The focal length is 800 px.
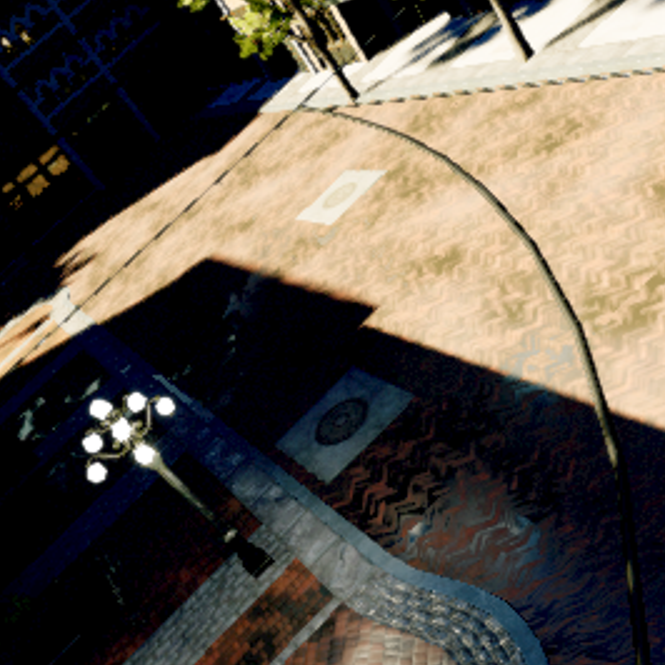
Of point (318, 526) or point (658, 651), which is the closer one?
point (658, 651)

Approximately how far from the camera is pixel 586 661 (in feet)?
26.5

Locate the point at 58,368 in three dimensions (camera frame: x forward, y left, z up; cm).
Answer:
(2424, 850, -120)

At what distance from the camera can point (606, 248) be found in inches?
521

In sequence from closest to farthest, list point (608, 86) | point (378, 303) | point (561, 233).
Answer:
point (561, 233)
point (378, 303)
point (608, 86)

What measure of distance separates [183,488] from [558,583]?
5.05m

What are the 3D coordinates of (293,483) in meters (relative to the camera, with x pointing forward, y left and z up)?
(12.89, 0.66, -2.51)

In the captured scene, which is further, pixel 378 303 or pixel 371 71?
pixel 371 71

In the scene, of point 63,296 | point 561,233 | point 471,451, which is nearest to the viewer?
point 471,451

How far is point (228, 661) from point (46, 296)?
971 inches

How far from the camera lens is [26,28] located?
3933 cm

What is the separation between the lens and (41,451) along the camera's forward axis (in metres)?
20.1

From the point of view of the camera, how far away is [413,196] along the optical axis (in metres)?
19.0

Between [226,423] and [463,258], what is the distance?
5.67m

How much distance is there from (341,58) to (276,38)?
22.1 ft

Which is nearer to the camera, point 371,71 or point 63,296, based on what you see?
point 371,71

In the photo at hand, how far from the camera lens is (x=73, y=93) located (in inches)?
1605

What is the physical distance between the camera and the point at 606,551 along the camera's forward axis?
894 cm

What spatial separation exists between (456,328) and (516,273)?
4.69 ft

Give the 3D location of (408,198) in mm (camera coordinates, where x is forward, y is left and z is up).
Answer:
(19075, -1714, 3022)

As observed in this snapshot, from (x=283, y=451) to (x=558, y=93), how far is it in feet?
34.4

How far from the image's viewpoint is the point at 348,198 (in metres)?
21.2

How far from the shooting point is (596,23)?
20.0m
